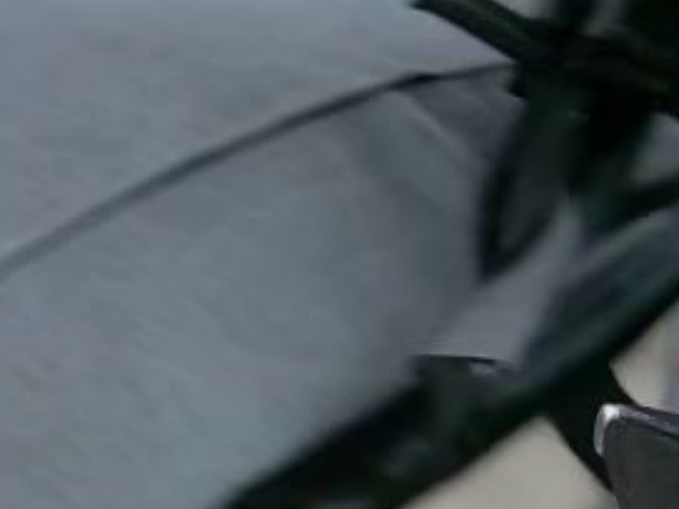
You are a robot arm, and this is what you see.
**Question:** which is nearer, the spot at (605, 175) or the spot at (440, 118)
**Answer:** spot at (605, 175)

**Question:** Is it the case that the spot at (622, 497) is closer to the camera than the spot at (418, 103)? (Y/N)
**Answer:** Y

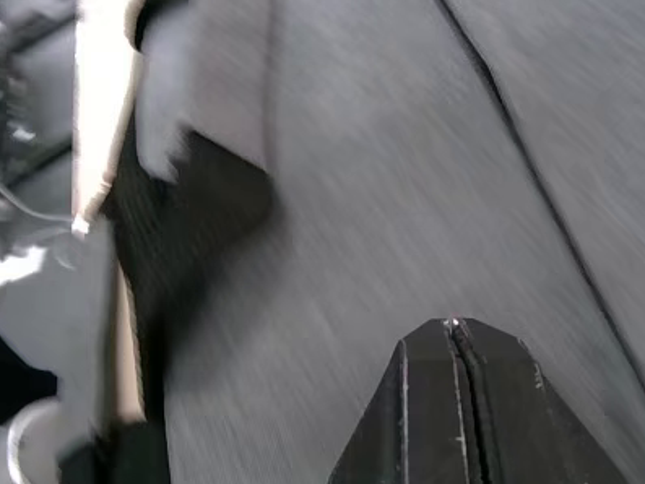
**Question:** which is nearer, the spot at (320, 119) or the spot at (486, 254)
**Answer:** spot at (486, 254)

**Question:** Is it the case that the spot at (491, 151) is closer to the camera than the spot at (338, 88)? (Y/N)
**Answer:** Y

